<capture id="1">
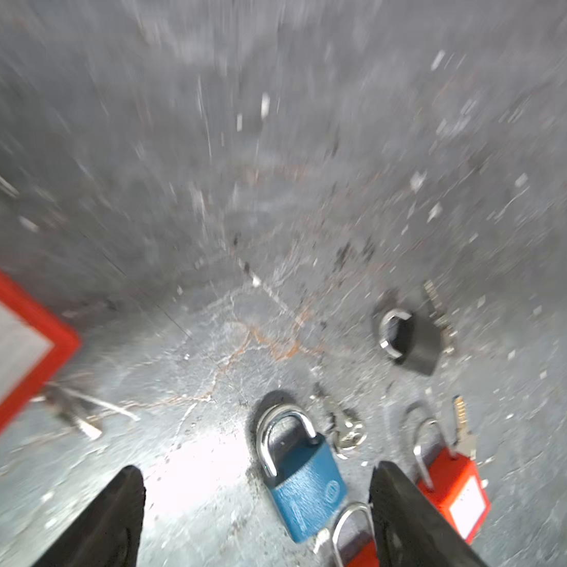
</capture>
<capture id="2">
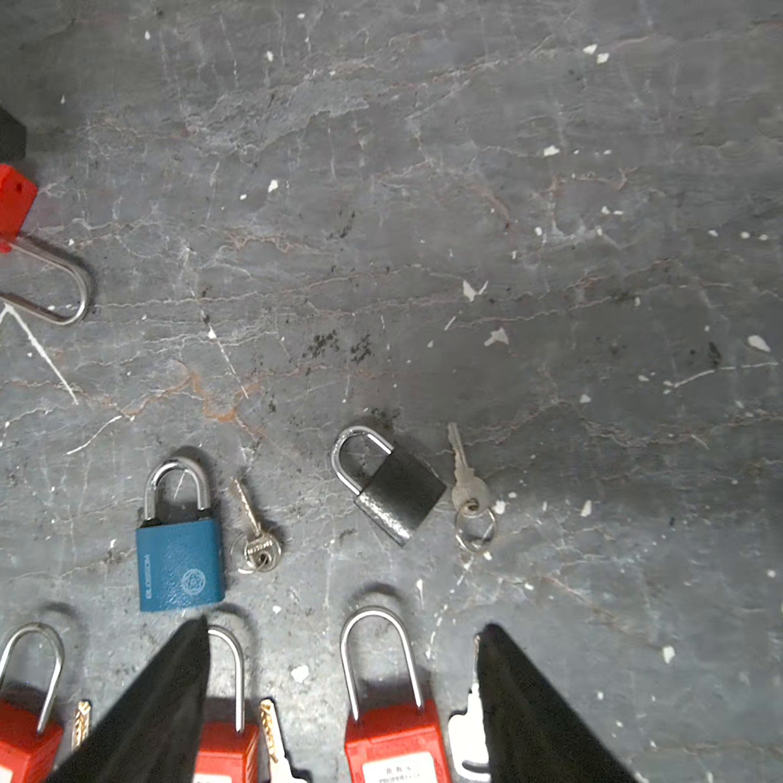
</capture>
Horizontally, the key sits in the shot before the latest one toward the right.
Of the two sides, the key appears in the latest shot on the left.
